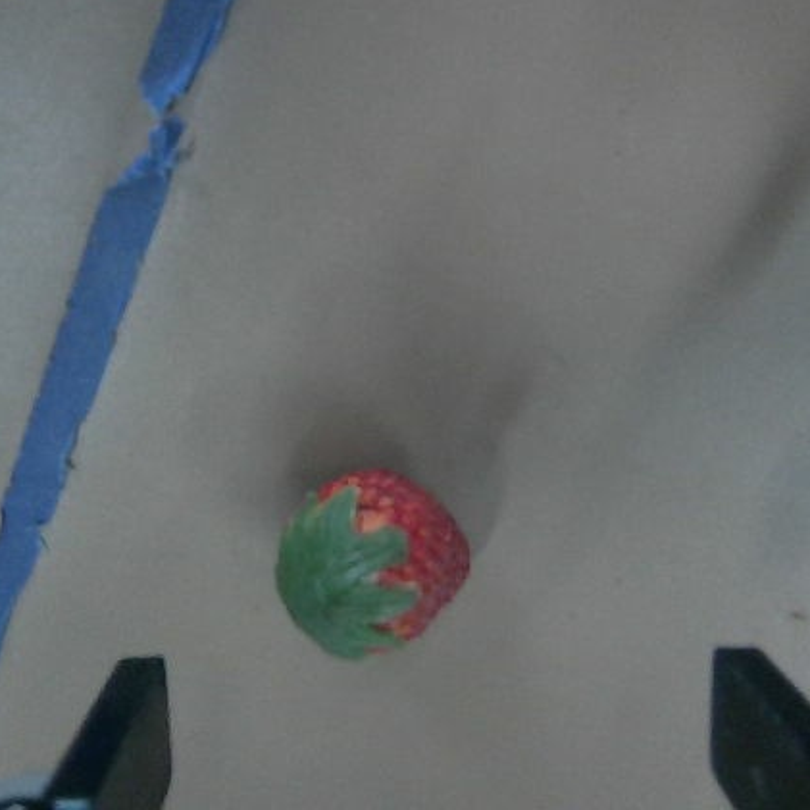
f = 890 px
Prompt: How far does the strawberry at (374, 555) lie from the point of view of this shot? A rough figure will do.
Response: 6 inches.

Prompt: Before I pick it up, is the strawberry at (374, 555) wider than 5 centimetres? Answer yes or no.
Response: No.

